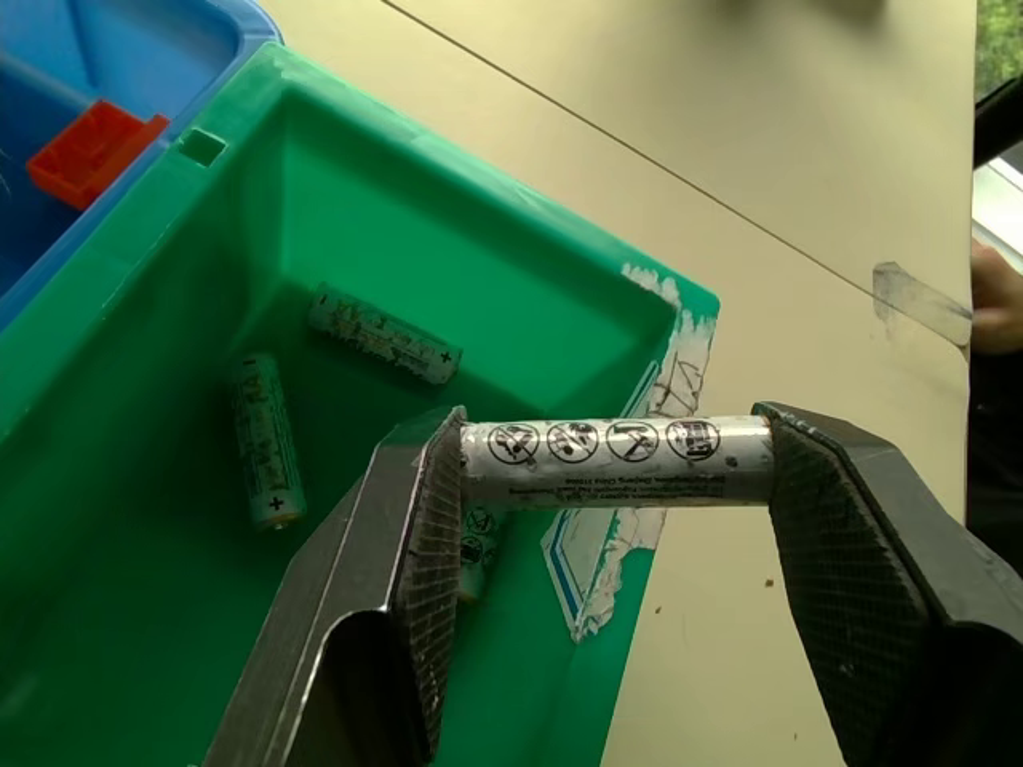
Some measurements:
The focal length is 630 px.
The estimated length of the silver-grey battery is 46 millimeters.
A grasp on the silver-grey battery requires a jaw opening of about 13 millimeters.
